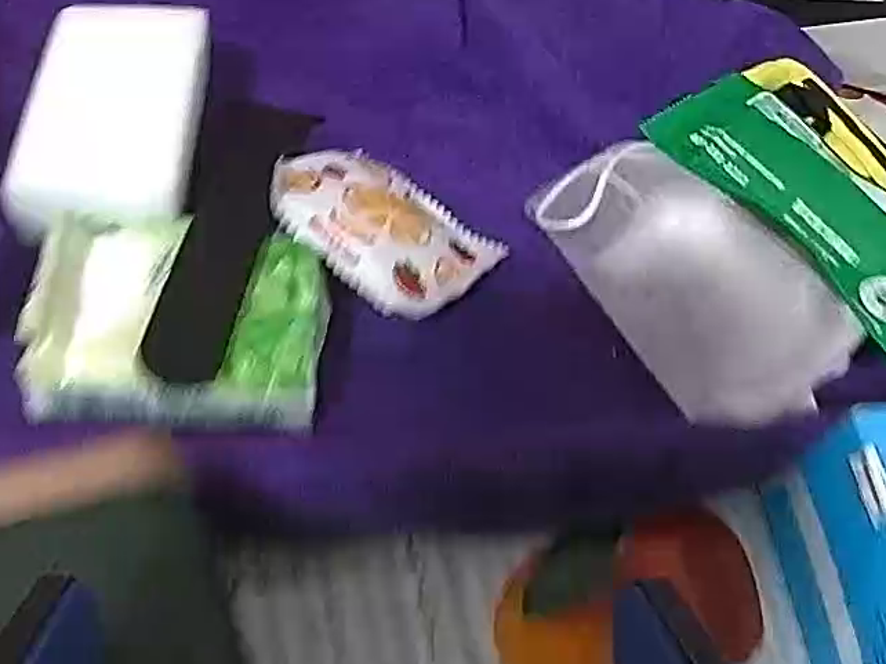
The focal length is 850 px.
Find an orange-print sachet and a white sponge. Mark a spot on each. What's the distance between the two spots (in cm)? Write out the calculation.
Orange-print sachet: pixel (376, 229), depth: about 24.2 cm
White sponge: pixel (108, 105), depth: about 23.4 cm
Difference across the image: about 8.7 cm
Depth difference = 24.2 - 23.4 = 0.8 cm
Total distance = sqrt(difference across the image^2 + depth difference^2) = sqrt(8.7^2 + 0.8^2) = 8.7 cm
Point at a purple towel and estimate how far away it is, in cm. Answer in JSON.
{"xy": [479, 98], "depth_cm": 30.1}
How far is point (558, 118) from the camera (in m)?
0.293
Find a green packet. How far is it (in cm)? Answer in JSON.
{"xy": [810, 209], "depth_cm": 24.9}
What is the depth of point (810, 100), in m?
0.284
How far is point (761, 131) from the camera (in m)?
0.265
